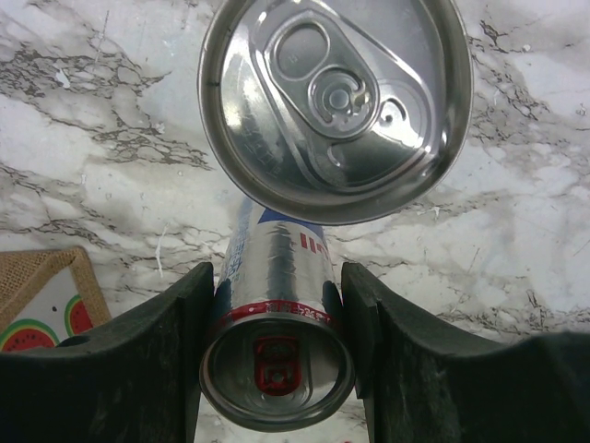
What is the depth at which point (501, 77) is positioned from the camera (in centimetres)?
21.2

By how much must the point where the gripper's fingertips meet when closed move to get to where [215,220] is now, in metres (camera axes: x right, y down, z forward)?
(-0.047, -0.020, 0.089)

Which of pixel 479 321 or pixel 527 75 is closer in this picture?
pixel 527 75

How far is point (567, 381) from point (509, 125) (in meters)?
0.230

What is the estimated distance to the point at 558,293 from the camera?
283 mm

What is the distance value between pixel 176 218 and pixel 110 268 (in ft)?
0.203

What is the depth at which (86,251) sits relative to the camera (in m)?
0.241

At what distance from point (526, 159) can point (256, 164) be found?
0.225 m

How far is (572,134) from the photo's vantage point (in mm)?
229

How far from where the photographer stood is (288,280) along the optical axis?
0.118 metres

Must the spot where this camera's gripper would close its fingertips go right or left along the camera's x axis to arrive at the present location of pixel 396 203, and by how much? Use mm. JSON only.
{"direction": "right", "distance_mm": 29}

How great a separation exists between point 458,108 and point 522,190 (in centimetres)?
20.6

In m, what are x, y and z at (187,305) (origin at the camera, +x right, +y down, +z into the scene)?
(-0.031, 0.023, 0.102)

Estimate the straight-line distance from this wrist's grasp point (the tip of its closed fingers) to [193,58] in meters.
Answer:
0.128

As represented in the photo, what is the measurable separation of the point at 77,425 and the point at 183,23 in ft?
0.635

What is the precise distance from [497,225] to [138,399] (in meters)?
0.254

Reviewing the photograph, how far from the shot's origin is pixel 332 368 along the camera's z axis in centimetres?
11.1

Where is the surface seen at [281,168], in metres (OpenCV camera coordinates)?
(-0.003, -0.012, 0.078)

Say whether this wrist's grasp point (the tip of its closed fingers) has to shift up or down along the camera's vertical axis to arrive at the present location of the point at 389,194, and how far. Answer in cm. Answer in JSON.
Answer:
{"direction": "up", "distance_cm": 2.5}

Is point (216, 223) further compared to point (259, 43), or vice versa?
point (216, 223)

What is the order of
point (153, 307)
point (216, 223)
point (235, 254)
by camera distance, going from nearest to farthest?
point (153, 307) → point (235, 254) → point (216, 223)

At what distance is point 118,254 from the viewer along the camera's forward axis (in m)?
0.244

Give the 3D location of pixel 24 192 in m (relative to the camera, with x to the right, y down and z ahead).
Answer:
(-0.169, -0.019, 0.222)

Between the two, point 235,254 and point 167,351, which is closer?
point 167,351

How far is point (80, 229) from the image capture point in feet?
0.770

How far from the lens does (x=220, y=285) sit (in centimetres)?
13.0

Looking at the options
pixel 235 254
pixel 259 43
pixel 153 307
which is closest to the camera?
pixel 259 43
